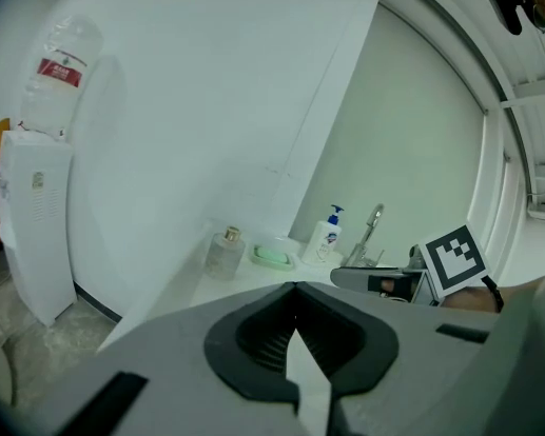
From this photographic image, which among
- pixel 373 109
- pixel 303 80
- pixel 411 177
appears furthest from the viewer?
pixel 411 177

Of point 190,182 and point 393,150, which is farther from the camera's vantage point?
point 393,150

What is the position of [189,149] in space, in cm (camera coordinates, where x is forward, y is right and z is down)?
(45.9, -27.1, -21.5)

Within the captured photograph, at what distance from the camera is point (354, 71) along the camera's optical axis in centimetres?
53.6

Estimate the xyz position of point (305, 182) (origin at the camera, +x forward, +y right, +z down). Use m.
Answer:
(0.497, 0.105, -0.114)

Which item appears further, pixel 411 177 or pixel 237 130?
pixel 411 177

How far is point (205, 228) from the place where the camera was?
0.466m

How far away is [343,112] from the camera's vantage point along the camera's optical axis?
585mm

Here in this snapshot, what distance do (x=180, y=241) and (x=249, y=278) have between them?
31.9 centimetres

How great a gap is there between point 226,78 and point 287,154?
1.096 ft

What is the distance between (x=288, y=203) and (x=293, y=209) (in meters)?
0.025

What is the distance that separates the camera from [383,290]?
0.487 feet

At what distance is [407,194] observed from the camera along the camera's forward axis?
2.263 feet

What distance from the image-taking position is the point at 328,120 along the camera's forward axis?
45.2 cm

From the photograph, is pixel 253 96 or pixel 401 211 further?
pixel 401 211

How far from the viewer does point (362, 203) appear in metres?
0.684

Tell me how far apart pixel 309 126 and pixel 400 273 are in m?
0.480

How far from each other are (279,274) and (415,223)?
2.946ft

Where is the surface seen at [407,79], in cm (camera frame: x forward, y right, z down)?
(53.9, 78.1, -82.0)

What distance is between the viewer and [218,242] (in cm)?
29.6

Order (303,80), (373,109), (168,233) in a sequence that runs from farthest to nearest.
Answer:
1. (373,109)
2. (168,233)
3. (303,80)

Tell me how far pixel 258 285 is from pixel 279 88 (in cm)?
57.7

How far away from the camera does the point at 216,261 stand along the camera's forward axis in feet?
0.976
